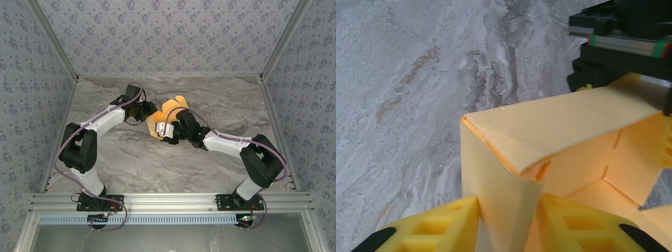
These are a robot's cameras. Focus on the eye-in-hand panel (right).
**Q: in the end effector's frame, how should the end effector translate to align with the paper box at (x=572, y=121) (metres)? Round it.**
Right 0.03 metres / up 0.04 metres.

